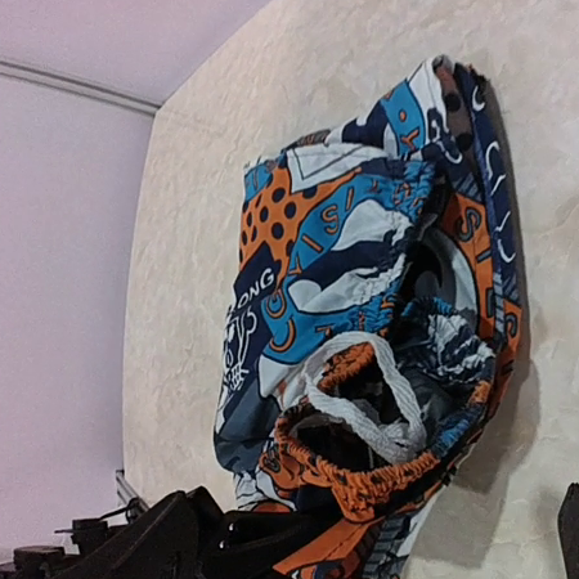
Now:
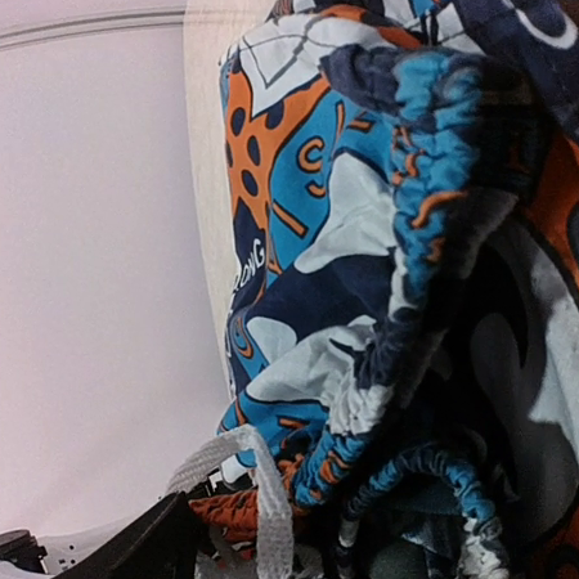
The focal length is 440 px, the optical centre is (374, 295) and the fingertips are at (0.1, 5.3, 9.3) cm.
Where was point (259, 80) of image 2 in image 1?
[298, 174]
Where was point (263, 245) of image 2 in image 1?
[274, 270]
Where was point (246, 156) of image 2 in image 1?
[281, 214]
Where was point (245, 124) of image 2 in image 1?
[285, 196]
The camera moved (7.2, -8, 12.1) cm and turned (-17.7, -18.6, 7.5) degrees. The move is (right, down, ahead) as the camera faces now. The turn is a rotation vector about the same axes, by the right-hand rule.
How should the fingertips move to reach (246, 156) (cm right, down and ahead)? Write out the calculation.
In image 1: (281, 214)
Lens distortion: noticeable, but triangulation still works here
Corrected for the turn = (281, 214) rotated by (17.7, 18.6, -7.5) degrees = (404, 67)
Parallax in x = 404 − 246 = 158 px
Pixels from centre = 404 − 374 = 30 px
Depth = (focal length × move right − pixels from centre × move ahead) / parallax = (440 × 7.2 − 30 × 12.1) / 158 = (3168 − 363) / 158 = 2805 / 158 = 17.8 cm
Right of the camera ≈ -5.5 cm
Down from the camera ≈ -6.0 cm
Offset = (right, down, depth) − fingertips = (-5.5, -6.0, 17.8) − (0.1, 5.3, 9.3) = (-5.6, -11.3, 8.5) cm
Between the fingers? no
